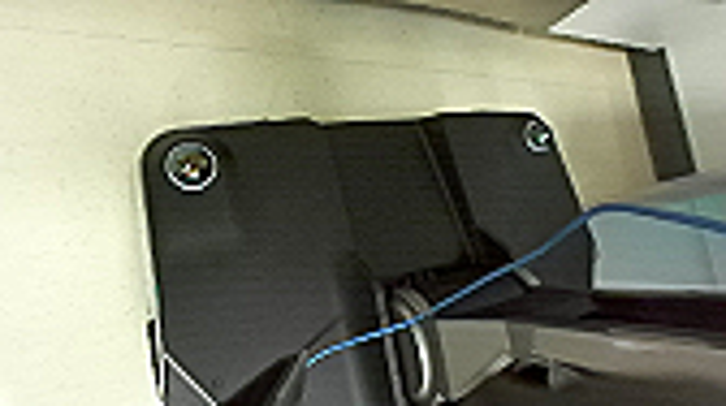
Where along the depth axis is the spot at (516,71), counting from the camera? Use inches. 42.0 inches
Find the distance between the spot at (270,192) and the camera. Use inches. 18.4 inches
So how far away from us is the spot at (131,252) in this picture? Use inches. 25.6 inches
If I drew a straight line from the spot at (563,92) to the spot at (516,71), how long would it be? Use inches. 7.0 inches
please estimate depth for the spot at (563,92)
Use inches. 44.5 inches
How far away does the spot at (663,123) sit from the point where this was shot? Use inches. 47.6 inches
